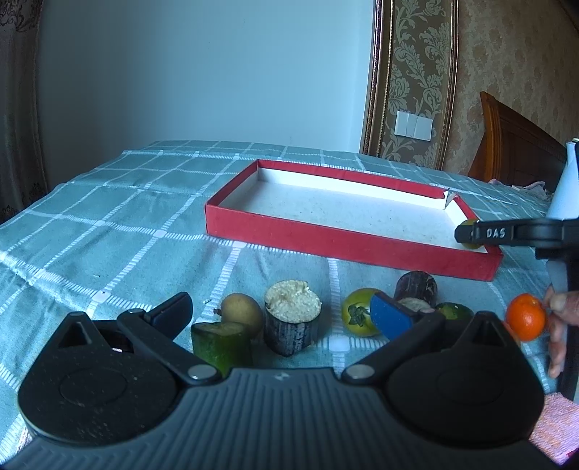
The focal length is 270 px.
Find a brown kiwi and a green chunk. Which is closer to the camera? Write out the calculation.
Brown kiwi: pixel (242, 313), depth ≈ 15.1 cm
Green chunk: pixel (221, 344), depth ≈ 11.8 cm
Comparison: 11.8 < 15.1
Closer: green chunk
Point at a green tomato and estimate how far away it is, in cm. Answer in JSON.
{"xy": [356, 316], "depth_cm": 15.6}
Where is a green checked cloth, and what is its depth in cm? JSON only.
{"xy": [109, 234], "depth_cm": 24.9}
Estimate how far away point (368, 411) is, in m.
0.045
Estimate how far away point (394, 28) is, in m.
0.667
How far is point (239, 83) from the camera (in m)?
0.774
